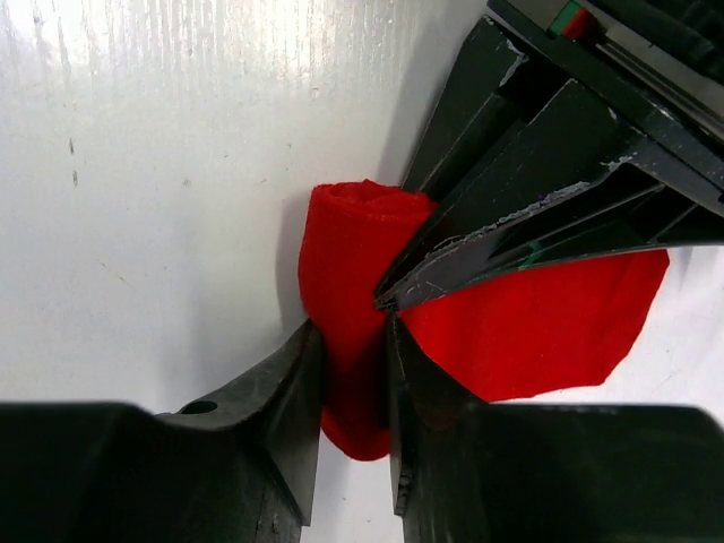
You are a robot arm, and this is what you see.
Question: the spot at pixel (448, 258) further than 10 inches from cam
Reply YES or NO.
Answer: NO.

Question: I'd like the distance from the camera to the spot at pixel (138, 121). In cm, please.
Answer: 12

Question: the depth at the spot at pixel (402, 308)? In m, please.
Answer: 0.14

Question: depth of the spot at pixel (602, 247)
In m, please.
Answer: 0.13

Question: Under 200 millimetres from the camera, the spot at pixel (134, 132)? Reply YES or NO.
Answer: YES.

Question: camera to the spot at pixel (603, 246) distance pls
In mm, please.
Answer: 134

